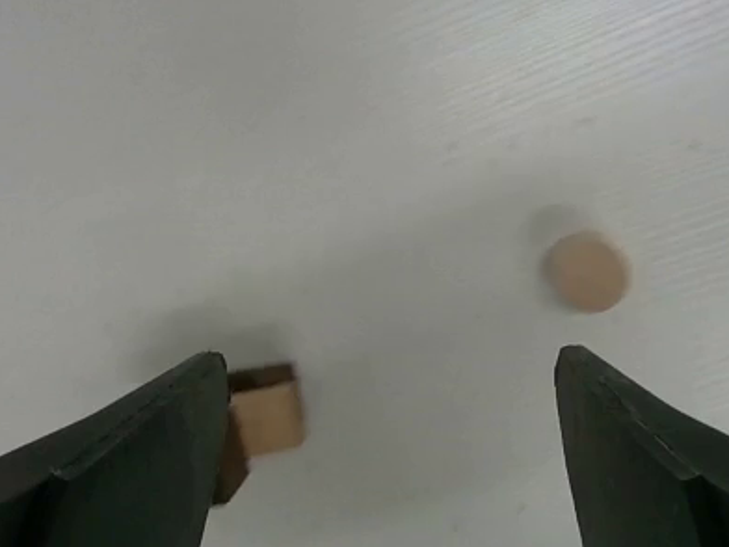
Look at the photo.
The distance from the camera to the pale cylinder at pixel <584, 274> is 286 mm.
As far as I can tell, the surface at <404, 99> is 314 mm from the camera.
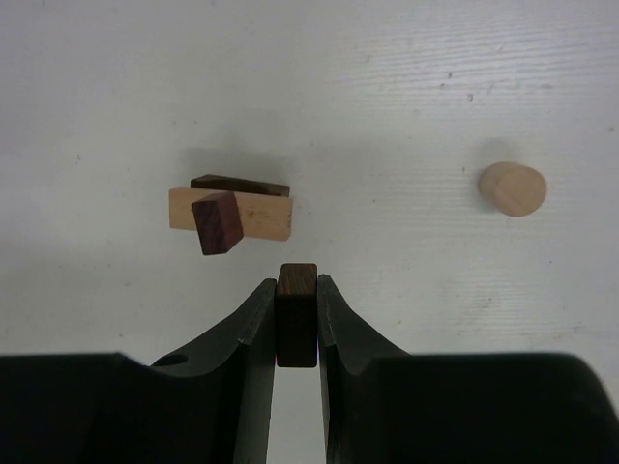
The distance from the camera to the dark cube at pixel <296, 314> is 132 mm.
As far as I can tell, the surface at <457, 149> is 243 mm from the camera.
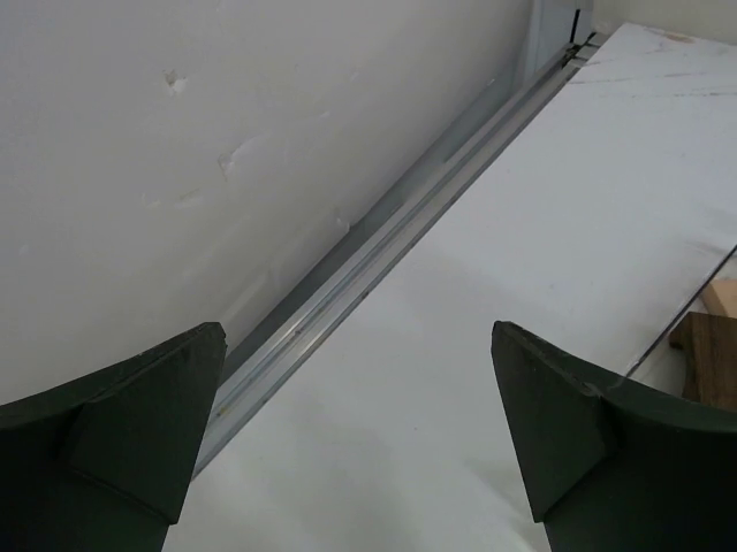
The distance from the camera to the surface at <25, 196> is 211 mm.
As far as I can tell, the metal rail at pixel <346, 293> is 338 mm from the camera.
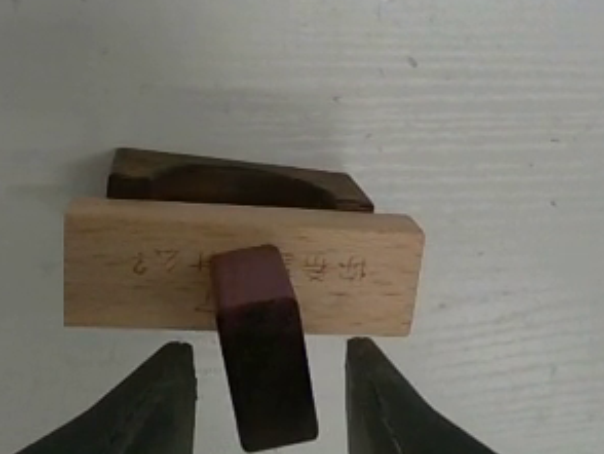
The distance from the camera to the dark reddish-brown block at pixel <257, 339> is 141 mm.
As far as I can tell, the flat tan slab at pixel <151, 270> is 167 mm from the camera.
